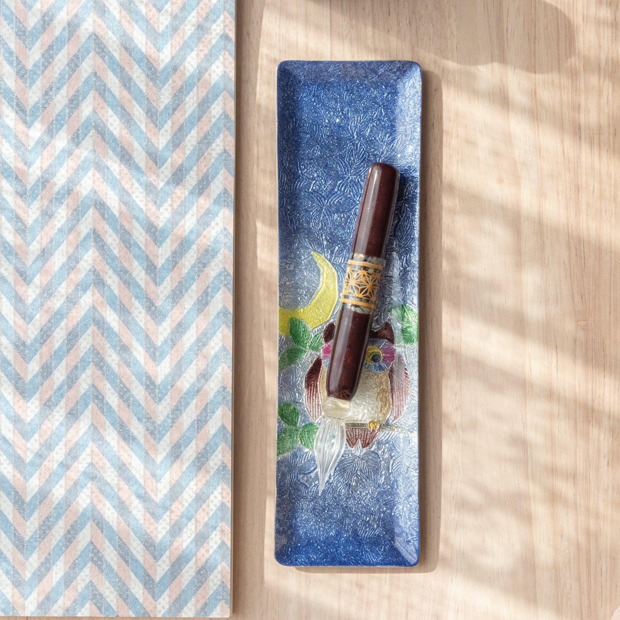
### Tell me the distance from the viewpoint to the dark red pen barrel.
Its depth is about 34.0 cm.

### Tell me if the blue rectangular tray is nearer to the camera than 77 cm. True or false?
True.

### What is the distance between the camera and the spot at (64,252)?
Approximately 35.5 cm.

